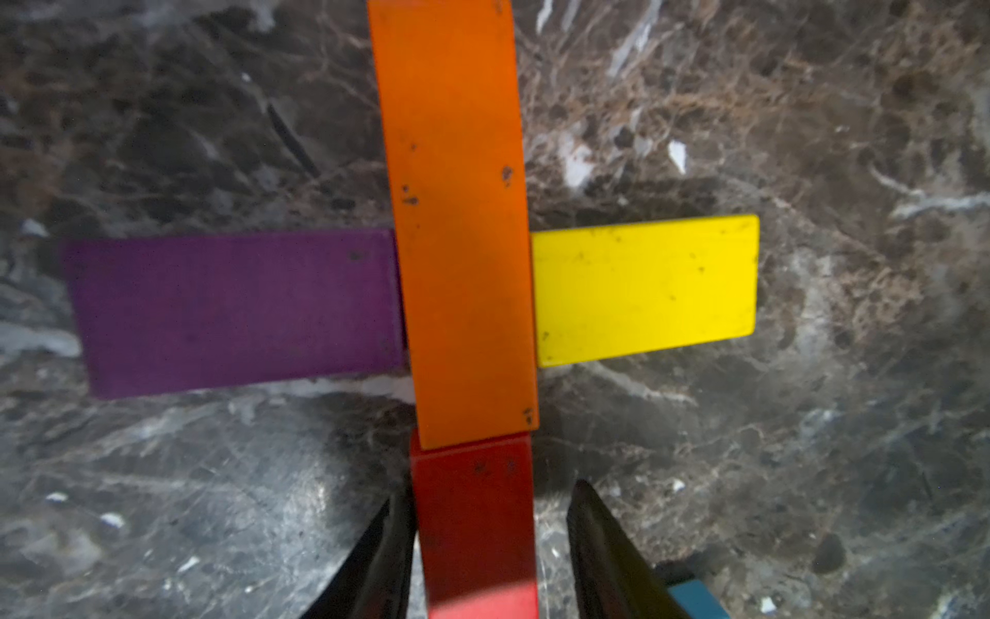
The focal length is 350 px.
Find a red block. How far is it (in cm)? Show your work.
Pixel: (474, 515)
Opposite edges: (417, 526), (533, 521)
Size in the image = √((533 − 417)² + (526 − 521)²) = 116 px
Physical size ≈ 2.8 cm
Distance from the camera = focal length × physical size ÷ size in the image = 350 × 2.8 ÷ 116 = 8.4 cm
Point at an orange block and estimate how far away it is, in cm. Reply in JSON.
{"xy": [455, 213], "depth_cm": 7.4}
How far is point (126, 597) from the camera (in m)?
0.086
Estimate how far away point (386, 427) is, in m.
0.092
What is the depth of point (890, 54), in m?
0.105
